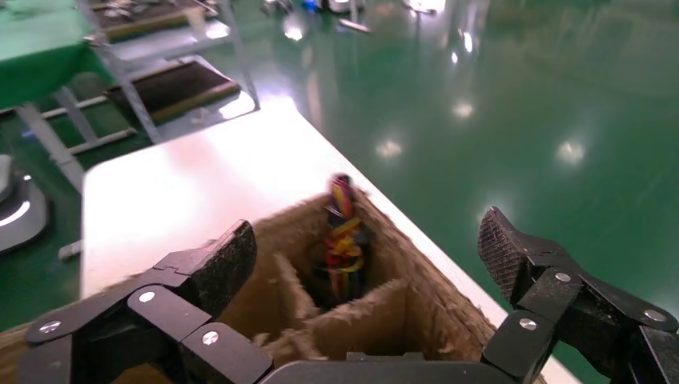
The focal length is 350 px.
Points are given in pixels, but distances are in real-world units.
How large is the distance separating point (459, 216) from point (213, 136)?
116.8cm

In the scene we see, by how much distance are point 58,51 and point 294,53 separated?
252.6 cm

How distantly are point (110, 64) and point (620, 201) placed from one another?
7.348 feet

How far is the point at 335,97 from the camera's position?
2.677 m

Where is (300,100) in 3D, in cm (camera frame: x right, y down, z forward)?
(-32.3, -73.7, 269.1)

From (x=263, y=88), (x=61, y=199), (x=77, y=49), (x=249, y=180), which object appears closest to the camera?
(x=249, y=180)

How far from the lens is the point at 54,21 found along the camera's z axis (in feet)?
4.407

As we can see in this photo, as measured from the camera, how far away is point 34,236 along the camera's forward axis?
1.652 metres

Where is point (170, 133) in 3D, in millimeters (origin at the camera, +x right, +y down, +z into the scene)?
(-764, -278, 1540)

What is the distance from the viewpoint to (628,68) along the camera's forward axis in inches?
104.37

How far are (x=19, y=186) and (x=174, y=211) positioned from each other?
4.919 ft

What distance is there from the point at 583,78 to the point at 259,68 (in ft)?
8.767

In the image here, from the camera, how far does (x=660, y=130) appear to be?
2041 mm

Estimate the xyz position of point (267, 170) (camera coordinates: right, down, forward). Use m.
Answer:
(-0.187, -0.065, 0.873)

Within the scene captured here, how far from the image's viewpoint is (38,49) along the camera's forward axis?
109.0cm

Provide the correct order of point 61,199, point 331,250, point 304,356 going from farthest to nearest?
point 61,199
point 331,250
point 304,356

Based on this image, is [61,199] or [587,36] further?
[587,36]

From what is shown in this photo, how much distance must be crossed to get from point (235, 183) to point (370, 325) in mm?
626

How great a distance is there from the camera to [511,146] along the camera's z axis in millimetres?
2031

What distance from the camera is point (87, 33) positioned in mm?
1186

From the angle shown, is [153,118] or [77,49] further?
[153,118]

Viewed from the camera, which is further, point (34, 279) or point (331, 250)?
point (34, 279)

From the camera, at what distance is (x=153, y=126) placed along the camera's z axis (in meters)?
1.488
